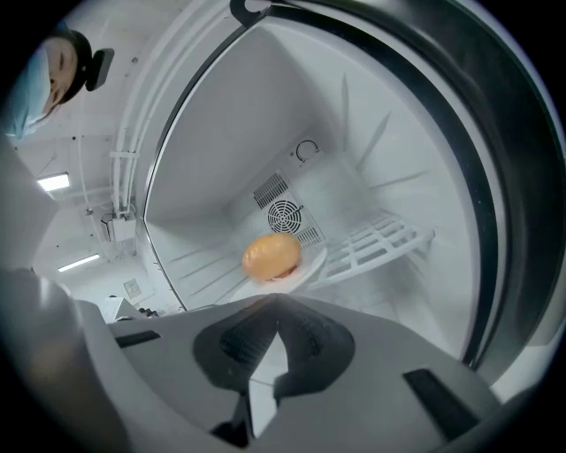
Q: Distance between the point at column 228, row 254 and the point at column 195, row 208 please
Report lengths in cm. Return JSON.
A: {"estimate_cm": 14.7}
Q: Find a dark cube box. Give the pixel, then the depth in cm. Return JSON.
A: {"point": null, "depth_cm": null}
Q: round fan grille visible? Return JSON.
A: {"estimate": true}
